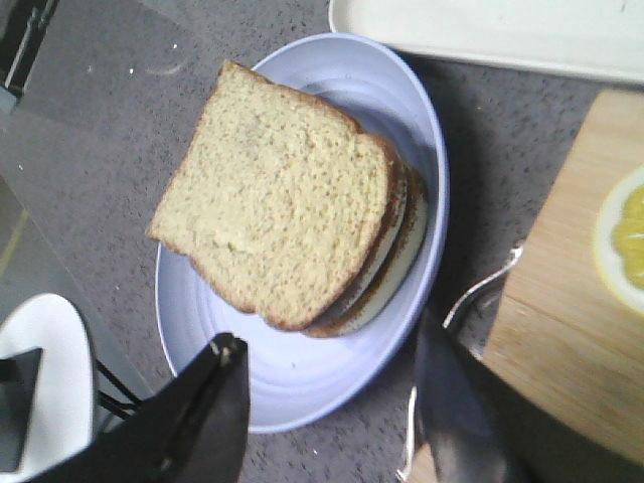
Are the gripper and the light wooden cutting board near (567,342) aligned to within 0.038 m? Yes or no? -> No
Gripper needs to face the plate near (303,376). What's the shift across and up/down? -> 0.012 m left, then 0.095 m down
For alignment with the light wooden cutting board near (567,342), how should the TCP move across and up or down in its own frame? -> 0.085 m right, then 0.029 m down
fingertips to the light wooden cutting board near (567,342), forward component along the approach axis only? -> 0.055 m
